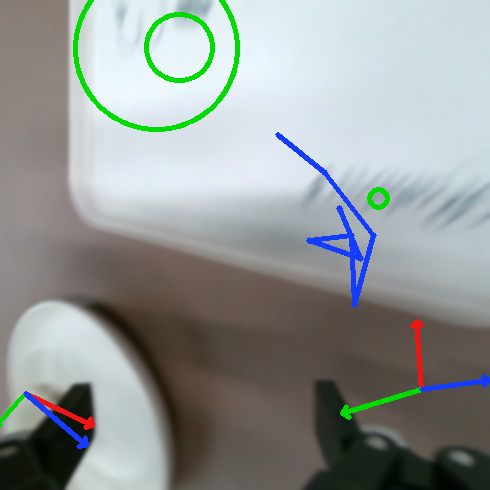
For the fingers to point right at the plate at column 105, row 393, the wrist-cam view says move down.
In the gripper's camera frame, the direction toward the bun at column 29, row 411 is down.
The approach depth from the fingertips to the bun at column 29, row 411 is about 0.170 m.
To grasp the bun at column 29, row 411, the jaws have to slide left.
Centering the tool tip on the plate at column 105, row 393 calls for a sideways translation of 0.084 m to the left.
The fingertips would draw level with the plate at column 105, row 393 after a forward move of 0.132 m.
